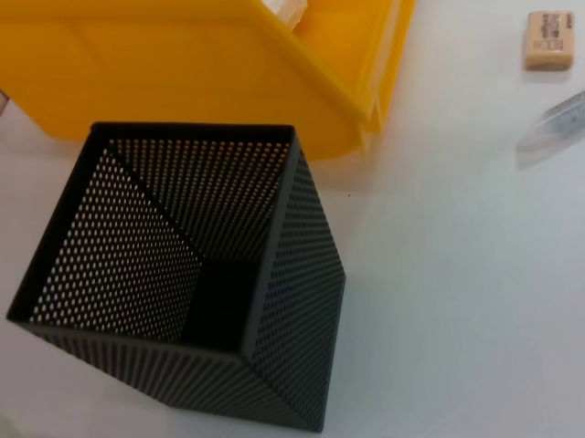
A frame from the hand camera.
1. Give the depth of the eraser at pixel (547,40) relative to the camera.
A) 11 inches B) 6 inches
A
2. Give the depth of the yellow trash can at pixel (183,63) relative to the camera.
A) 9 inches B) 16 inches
A
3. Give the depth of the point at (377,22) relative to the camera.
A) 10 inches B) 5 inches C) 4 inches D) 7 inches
A
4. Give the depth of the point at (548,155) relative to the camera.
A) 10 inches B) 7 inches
A
